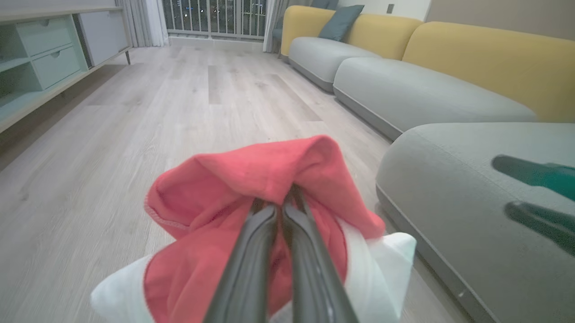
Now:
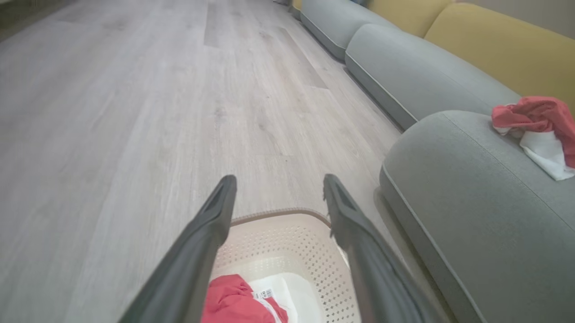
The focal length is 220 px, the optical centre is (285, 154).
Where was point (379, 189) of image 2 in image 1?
[379, 203]
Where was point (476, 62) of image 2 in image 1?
[454, 71]
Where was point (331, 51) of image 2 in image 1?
[321, 86]
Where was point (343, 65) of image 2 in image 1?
[333, 96]
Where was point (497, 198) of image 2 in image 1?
[466, 191]
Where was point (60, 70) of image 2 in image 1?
[96, 146]
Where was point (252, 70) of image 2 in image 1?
[253, 117]
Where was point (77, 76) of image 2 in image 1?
[110, 149]
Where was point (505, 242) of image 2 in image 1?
[481, 229]
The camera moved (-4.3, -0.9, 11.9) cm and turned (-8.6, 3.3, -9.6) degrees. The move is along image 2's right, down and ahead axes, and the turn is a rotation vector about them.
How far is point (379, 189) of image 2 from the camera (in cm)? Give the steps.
Same point in image 1: (379, 203)
Lens distortion: small
With the camera's turn undone = (379, 203) rotated by (8.6, -3.3, 9.6) degrees = (356, 182)
Disparity in x = 356 - 379 = -23 px
Pixels from centre = 356 - 285 = 71 px
Depth = (focal length * move right - pixels from centre * move ahead) / disparity = (220 * (-4.3) - 71 * 11.9) / (-23) = (-946 - 844.9) / (-23) = -1790.9 / (-23) = 77.9 cm
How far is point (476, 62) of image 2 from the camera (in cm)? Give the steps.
Same point in image 1: (454, 71)
Lens distortion: too large to triangulate
Depth ~ 142.8 cm
